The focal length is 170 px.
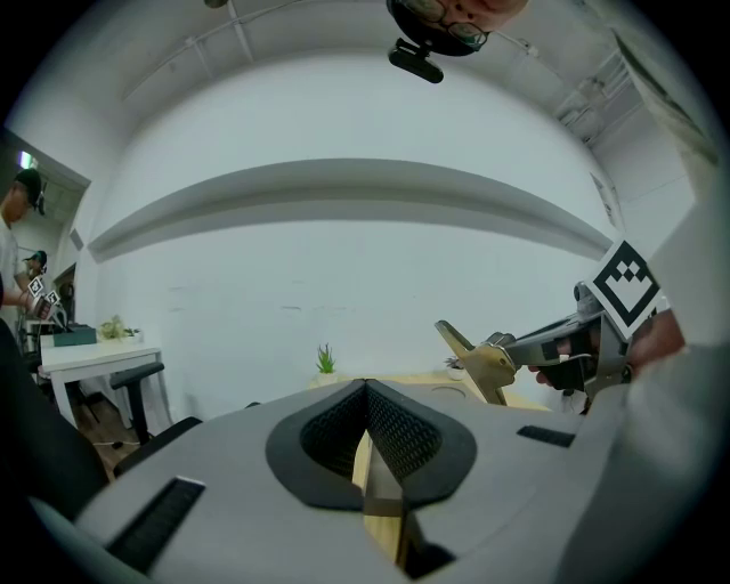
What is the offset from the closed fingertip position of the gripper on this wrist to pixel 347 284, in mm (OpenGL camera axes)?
(-71, 84, -527)

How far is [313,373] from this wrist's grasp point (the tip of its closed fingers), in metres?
0.597

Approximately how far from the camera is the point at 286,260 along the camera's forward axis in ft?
2.082

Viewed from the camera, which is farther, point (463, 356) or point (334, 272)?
point (334, 272)

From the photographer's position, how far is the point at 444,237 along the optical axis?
66.6 centimetres

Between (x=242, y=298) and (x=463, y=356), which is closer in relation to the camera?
(x=463, y=356)

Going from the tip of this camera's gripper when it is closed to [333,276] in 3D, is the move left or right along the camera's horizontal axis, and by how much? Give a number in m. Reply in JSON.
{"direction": "left", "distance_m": 0.122}

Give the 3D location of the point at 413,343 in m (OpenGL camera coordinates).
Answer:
(0.188, -0.195, -0.631)

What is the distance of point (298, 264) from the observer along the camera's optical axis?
63.5cm

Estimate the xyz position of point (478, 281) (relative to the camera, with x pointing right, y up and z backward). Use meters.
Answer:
(0.490, 0.051, -0.660)

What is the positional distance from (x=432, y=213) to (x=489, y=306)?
47.2 cm

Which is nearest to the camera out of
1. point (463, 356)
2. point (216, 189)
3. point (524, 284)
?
point (463, 356)

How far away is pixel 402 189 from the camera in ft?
2.214

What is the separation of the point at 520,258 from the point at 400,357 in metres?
0.773

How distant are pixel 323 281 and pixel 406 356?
0.427 m

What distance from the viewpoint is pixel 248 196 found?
64.7cm

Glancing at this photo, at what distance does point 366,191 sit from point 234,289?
2.269ft

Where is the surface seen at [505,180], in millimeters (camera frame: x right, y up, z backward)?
(600, 477, -531)

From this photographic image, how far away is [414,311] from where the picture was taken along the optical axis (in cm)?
63.9

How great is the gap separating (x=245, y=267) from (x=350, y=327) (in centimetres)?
49.7

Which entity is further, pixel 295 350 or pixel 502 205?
pixel 502 205

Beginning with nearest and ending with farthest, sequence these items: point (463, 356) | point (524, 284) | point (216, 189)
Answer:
1. point (463, 356)
2. point (216, 189)
3. point (524, 284)

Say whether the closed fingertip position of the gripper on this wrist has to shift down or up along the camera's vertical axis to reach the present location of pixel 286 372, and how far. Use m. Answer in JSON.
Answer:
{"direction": "down", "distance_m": 0.258}

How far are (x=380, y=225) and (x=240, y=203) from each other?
25.77 inches

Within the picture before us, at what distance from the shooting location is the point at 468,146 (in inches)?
20.96

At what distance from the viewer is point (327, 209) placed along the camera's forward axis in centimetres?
65.5

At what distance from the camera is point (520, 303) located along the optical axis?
66.5cm
